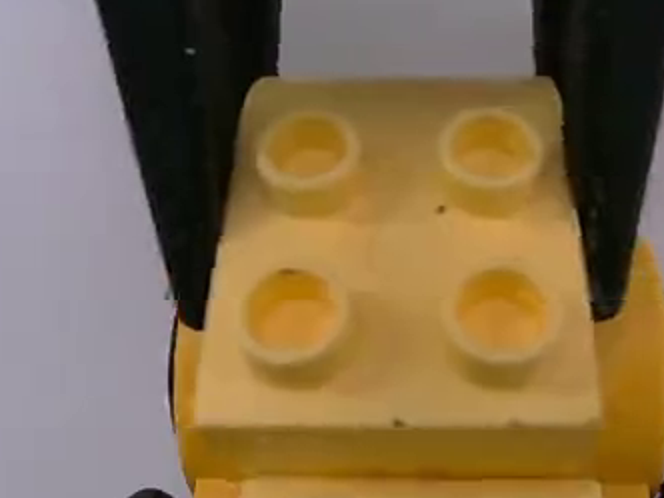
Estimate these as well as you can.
Is the camera more than 0.04 m away from point 159,223? Reply YES or NO.

YES

Tell me which of point 421,37 and point 315,97 is more distant from the lens. Reply in plain English.

Point 421,37, by depth.

Nearer to camera: point 163,457, or point 659,165? Reply in plain English.

Point 163,457 is closest.

